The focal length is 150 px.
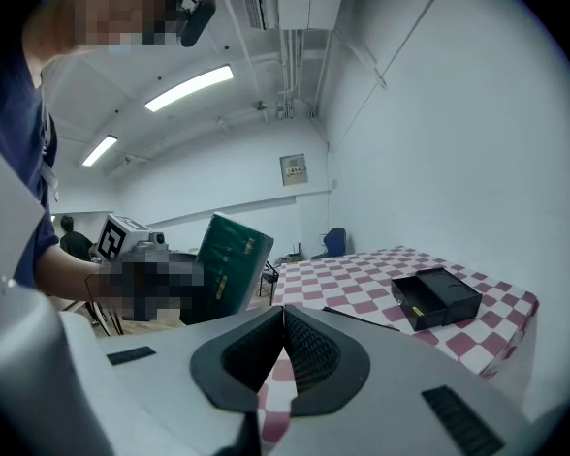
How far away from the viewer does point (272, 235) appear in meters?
2.89

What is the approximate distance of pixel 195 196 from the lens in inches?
111.55

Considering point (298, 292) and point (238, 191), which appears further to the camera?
point (238, 191)

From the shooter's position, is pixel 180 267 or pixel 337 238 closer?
pixel 180 267

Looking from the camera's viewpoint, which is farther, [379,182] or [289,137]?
[289,137]

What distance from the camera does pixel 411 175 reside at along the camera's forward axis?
825 millimetres

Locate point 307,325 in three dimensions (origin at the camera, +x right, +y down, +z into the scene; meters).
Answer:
(0.014, 0.061, 0.080)

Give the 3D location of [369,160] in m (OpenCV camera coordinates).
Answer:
(0.889, -0.721, 1.346)

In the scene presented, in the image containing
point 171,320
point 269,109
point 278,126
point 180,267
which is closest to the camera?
point 180,267

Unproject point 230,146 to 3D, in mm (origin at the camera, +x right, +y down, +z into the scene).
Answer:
(-1122, -1686, 2711)

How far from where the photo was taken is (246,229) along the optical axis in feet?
0.53

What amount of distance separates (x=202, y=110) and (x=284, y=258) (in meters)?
3.30

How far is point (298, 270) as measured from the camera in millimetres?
932

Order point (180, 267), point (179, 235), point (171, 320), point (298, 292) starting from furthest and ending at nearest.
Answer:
point (179, 235) > point (171, 320) > point (298, 292) > point (180, 267)

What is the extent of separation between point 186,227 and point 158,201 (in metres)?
1.05

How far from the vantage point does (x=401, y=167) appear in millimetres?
911

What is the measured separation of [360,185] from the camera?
1668mm

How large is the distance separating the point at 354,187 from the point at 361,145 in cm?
56.4

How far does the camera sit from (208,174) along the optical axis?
2.78 metres

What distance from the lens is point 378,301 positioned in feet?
1.53

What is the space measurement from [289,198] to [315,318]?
2.79 meters

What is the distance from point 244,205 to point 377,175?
233.9 centimetres

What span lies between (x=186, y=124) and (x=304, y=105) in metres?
2.39
